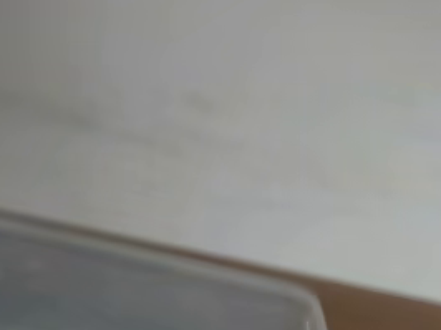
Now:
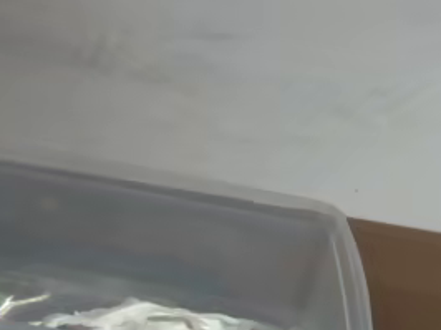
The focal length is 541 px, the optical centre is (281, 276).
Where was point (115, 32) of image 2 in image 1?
[109, 95]
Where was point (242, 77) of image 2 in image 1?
[229, 143]
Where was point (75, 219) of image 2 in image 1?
[62, 290]
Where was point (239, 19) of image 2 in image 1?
[229, 91]
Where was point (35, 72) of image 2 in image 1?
[28, 126]
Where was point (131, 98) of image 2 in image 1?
[121, 156]
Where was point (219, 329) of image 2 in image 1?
out of view
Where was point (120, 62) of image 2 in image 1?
[112, 122]
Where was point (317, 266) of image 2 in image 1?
out of view
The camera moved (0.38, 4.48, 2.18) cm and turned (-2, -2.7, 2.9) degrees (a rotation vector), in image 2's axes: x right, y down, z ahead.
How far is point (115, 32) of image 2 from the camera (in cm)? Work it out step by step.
Match in image 1: (109, 95)
Lens distortion: small
Corrected for the turn = (109, 95) rotated by (2, 2.7, -2.9) degrees = (125, 85)
Disparity in y = 85 − 32 = 53 px
Pixels from centre = 85 − 276 = -191 px
Depth = (focal length × move down − pixels from centre × move ahead) / disparity = (541 × 4.48 − (-191) × 2.18) / 53 = (2423.68 − (-416.38)) / 53 = 2840.06 / 53 = 53.6 cm
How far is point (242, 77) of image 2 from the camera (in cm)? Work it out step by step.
Match in image 1: (229, 143)
Lens distortion: small
Corrected for the turn = (229, 143) rotated by (2, 2.7, -2.9) degrees = (247, 126)
Disparity in y = 126 − 77 = 49 px
Pixels from centre = 126 − 276 = -150 px
Depth = (focal length × move down − pixels from centre × move ahead) / disparity = (541 × 4.48 − (-150) × 2.18) / 49 = (2423.68 − (-327)) / 49 = 2750.68 / 49 = 56.1 cm
